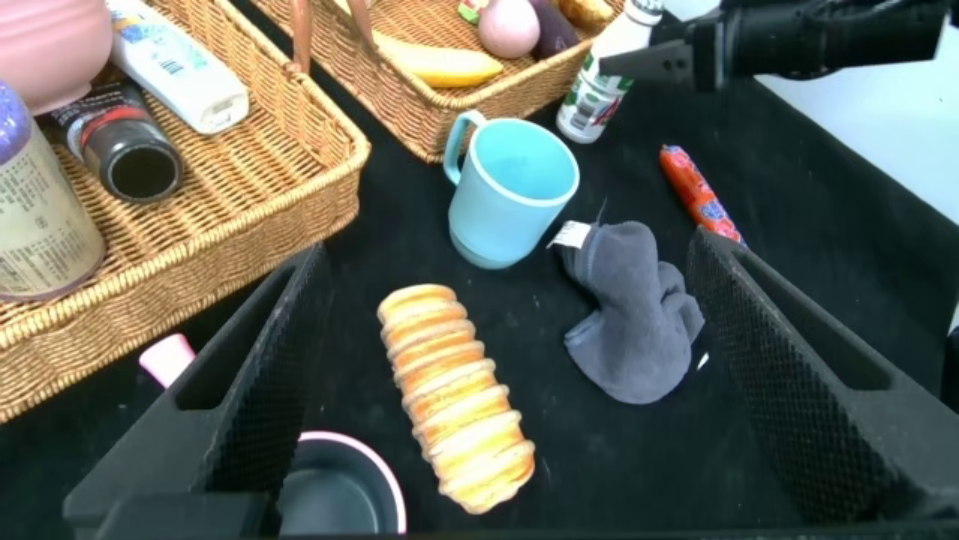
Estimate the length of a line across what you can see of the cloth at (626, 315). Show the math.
Real span: about 12.5 cm
Edge pixels: (583, 245), (672, 389)
Span in pixels = sqrt((672 - 583)^2 + (389 - 245)^2) = 169 px
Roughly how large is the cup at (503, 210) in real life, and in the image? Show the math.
Real span: about 11.2 cm
Edge pixels: (493, 268), (520, 120)
Span in pixels = sqrt((520 - 493)^2 + (268 - 120)^2) = 150 px
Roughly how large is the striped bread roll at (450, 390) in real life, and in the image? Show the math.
Real span: about 14.0 cm
Edge pixels: (403, 290), (502, 500)
Span in pixels = sqrt((502 - 403)^2 + (500 - 290)^2) = 232 px
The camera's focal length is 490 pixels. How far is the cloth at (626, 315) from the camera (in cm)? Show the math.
Depth = focal length * real span / span in pixels = 490 * 12.5 / 169 = 36.2 cm
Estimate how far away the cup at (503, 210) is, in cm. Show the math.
Depth = focal length * real span / span in pixels = 490 * 11.2 / 150 = 36.6 cm
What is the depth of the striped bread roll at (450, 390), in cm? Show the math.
Depth = focal length * real span / span in pixels = 490 * 14.0 / 232 = 29.6 cm
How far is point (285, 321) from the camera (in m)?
0.095
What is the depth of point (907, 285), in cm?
52.5
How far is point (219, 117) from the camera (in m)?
0.368
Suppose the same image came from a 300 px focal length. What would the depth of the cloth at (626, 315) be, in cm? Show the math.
Depth = focal length * real span / span in pixels = 300 * 12.5 / 169 = 22.2 cm
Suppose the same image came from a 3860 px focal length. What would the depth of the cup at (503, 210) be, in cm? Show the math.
Depth = focal length * real span / span in pixels = 3860 * 11.2 / 150 = 288.2 cm
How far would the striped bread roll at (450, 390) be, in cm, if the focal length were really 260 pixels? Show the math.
Depth = focal length * real span / span in pixels = 260 * 14.0 / 232 = 15.7 cm
